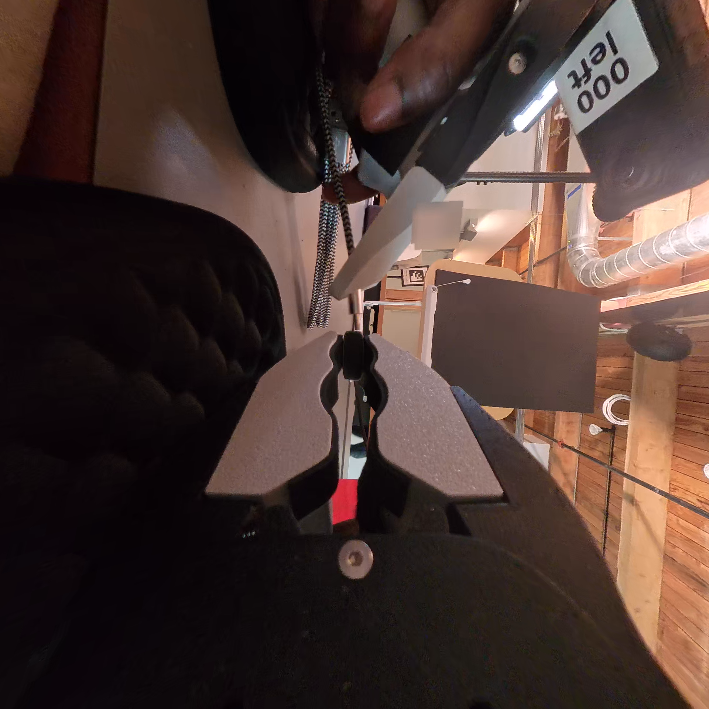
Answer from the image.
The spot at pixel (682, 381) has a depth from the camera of 8.8 feet.
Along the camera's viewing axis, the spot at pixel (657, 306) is 6.2 feet out.
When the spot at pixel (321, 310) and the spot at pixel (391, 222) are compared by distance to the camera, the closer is the spot at pixel (391, 222).
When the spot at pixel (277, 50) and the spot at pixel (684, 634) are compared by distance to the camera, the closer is the spot at pixel (277, 50).
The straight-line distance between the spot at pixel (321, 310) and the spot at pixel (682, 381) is 12.7 feet.
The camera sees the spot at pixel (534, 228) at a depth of 15.3 feet.
